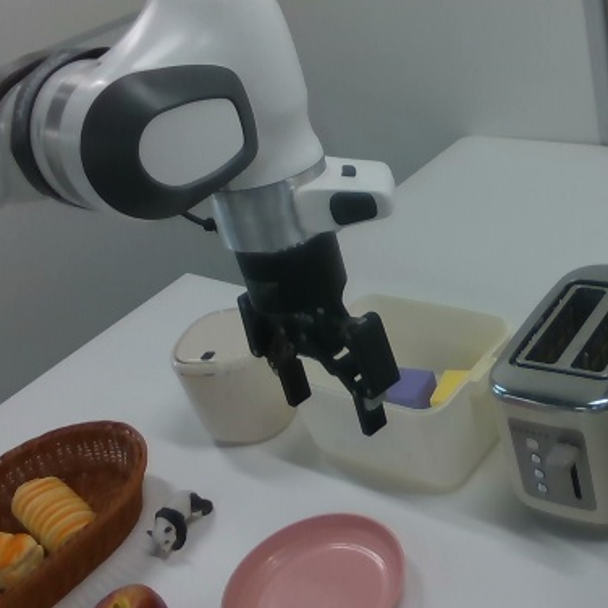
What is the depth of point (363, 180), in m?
0.683
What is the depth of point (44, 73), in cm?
62.7
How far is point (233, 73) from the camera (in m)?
0.616
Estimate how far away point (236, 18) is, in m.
0.612
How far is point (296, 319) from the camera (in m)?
0.746
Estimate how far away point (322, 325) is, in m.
0.726
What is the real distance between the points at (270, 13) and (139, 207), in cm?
15.3
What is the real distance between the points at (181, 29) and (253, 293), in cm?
19.9
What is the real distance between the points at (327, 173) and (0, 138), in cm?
21.2
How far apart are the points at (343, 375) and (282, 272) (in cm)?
9.5
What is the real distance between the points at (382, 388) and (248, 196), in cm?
17.2
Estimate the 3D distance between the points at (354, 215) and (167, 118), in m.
0.156
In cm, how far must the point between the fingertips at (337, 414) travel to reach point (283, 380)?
5.3
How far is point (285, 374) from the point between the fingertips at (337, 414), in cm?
5.5
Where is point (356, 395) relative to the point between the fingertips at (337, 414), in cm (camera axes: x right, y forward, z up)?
2.0, -6.0, 2.0
